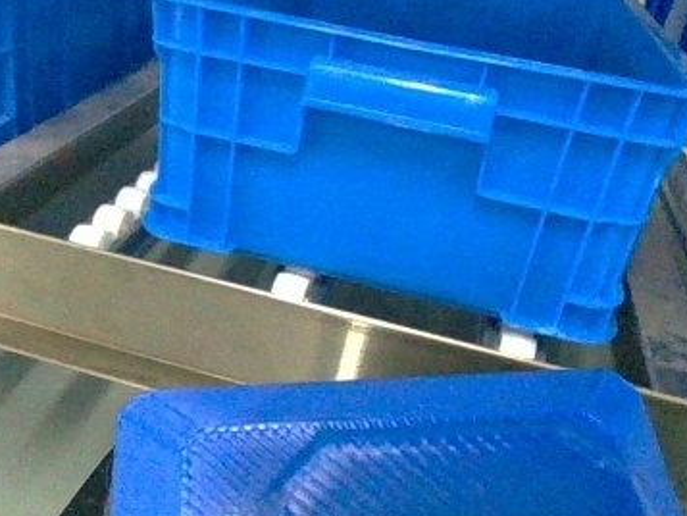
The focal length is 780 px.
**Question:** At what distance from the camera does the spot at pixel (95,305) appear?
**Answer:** I'd say 48.2 centimeters.

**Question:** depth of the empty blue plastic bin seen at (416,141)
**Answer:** The camera is 45.1 centimeters from the empty blue plastic bin seen at (416,141).

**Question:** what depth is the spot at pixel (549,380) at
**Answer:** 7.1 centimeters.

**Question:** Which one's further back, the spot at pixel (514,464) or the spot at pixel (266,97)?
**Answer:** The spot at pixel (266,97) is farther.

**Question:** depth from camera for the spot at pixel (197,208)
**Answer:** About 50.2 centimeters.

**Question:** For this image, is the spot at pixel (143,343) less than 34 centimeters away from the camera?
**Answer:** No.

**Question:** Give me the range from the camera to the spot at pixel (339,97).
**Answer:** Estimated at 43.2 centimeters.

